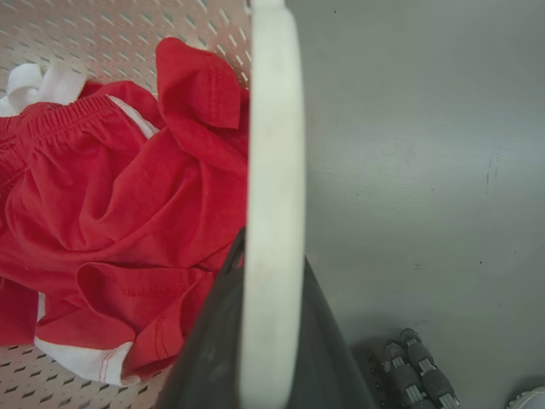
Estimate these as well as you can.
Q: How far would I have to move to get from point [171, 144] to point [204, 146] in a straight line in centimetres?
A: 1.9 centimetres.
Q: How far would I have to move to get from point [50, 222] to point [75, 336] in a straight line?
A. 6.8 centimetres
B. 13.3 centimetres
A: A
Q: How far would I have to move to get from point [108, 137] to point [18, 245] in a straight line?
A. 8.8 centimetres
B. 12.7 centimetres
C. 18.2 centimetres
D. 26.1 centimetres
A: A
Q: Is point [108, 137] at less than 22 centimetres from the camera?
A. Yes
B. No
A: A
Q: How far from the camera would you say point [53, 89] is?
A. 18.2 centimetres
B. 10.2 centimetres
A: A
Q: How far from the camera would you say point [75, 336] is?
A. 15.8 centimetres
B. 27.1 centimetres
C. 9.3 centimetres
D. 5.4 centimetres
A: A
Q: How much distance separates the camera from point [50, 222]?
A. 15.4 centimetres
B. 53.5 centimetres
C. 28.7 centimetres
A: A
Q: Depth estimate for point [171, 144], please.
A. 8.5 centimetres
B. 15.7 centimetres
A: B
